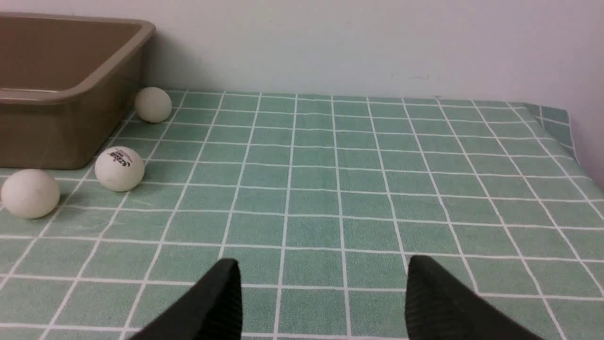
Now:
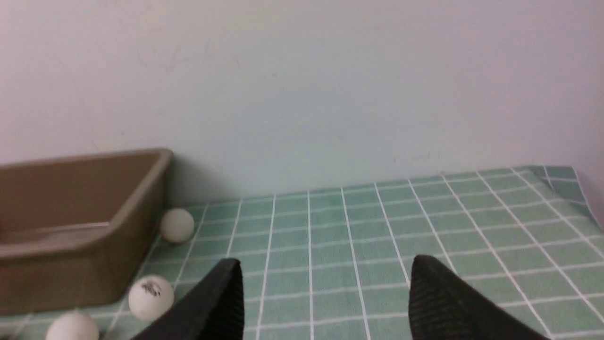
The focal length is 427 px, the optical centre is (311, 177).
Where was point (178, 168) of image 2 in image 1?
[159, 45]
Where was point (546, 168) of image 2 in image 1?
[541, 108]
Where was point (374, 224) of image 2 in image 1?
[362, 136]
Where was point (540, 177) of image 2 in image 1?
[534, 116]
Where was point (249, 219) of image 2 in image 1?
[231, 112]
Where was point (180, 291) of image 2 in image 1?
[151, 167]
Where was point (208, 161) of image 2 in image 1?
[194, 43]
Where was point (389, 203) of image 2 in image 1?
[379, 118]
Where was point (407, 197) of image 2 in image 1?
[399, 116]
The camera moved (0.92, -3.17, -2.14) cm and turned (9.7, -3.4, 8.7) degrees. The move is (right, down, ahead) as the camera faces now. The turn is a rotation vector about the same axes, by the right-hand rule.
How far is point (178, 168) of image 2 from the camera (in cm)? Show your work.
Match in image 1: (159, 45)
Lens distortion: small
Without the rotation = (159, 45) rotated by (-9.7, 3.4, -8.7) degrees = (179, 144)
Disparity in y = 144 - 168 = -24 px
Pixels from centre = 144 - 177 = -33 px
Depth = (focal length · move down - pixels from centre · move ahead) / disparity = (427 · (-3.17) - (-33) · (-2.14)) / (-24) = (-1353.59 - 70.62) / (-24) = -1424.21 / (-24) = 59.3 cm
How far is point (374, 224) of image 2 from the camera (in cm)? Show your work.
Match in image 1: (362, 136)
Lens distortion: small
Without the rotation = (362, 136) rotated by (-9.7, 3.4, -8.7) degrees = (386, 199)
Disparity in y = 199 - 224 = -25 px
Pixels from centre = 199 - 177 = 22 px
Depth = (focal length · move down - pixels from centre · move ahead) / disparity = (427 · (-3.17) - 22 · (-2.14)) / (-25) = (-1353.59 - (-47.08)) / (-25) = -1306.51 / (-25) = 52.3 cm
